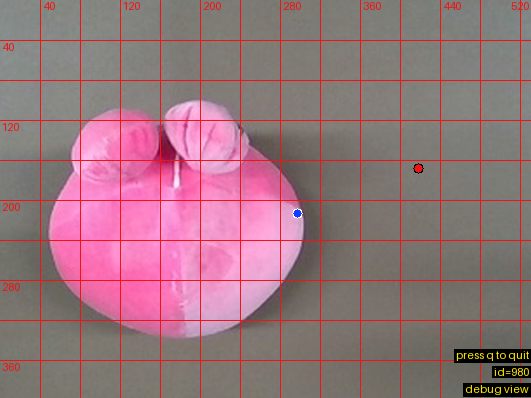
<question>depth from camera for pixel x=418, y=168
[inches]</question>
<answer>22.8</answer>
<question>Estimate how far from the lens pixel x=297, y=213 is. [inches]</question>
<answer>20.1</answer>
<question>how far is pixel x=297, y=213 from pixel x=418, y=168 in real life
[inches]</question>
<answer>5.2</answer>
